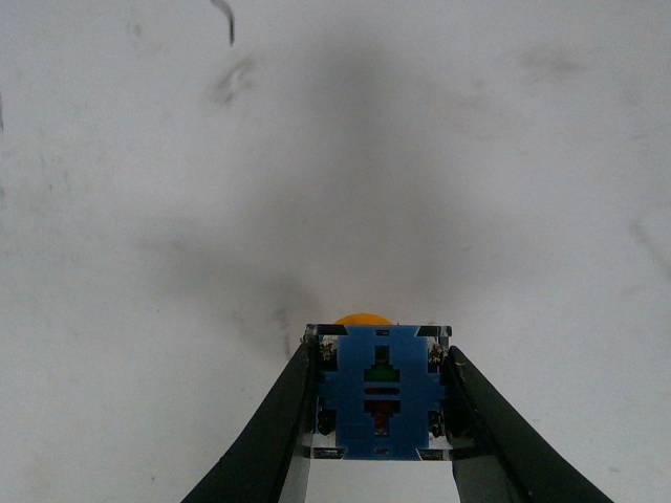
1. What is the distance between the camera and the surface at column 15, row 100 in inches? Just the number.
8.5
2. 2in — is the surface at column 360, row 441 closer than that to the camera?
No
3. Give me the direct distance from the surface at column 15, row 100 to the surface at column 526, row 252. Use inches. Just the number.
10.8
4. Based on this photo, what's the distance between the surface at column 59, row 146 and the surface at column 654, row 34 in inches? Just the number.
13.0
5. If you measured straight from the surface at column 360, row 441 to the surface at column 102, row 161 with a ruler, what would you get in inches? Just the number.
7.7
